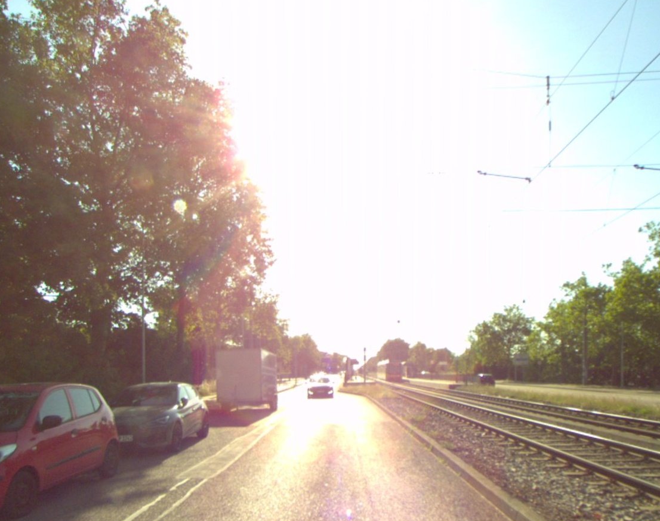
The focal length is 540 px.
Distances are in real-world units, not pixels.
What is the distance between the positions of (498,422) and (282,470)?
9.42 m

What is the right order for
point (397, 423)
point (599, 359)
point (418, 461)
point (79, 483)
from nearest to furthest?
point (79, 483), point (418, 461), point (397, 423), point (599, 359)

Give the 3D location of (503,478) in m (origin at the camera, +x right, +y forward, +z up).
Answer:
(2.56, 7.50, -3.18)

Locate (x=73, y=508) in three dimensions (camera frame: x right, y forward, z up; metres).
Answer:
(-3.39, 6.64, -3.23)

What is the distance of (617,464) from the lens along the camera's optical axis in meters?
8.76

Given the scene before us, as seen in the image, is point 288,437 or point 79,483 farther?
point 288,437

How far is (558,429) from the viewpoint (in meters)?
13.7

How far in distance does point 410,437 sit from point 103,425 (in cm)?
736

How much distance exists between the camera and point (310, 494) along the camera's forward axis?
7.02m

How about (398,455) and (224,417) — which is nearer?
(398,455)

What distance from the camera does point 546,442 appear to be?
1157 centimetres

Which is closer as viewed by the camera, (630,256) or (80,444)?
(80,444)

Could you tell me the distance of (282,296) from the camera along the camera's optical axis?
152 ft

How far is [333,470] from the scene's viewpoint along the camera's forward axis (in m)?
8.71

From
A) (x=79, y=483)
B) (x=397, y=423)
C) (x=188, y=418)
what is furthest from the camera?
(x=397, y=423)

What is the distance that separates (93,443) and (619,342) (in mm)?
56793

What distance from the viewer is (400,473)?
8.28 m

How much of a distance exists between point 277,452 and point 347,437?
287 centimetres

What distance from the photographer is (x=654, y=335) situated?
43944 millimetres

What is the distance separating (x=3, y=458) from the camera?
5716mm

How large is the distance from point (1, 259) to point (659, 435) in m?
16.5

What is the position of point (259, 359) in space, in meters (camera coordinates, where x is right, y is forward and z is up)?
(-2.92, 22.09, -4.13)

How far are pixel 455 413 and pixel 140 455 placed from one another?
13.4 metres
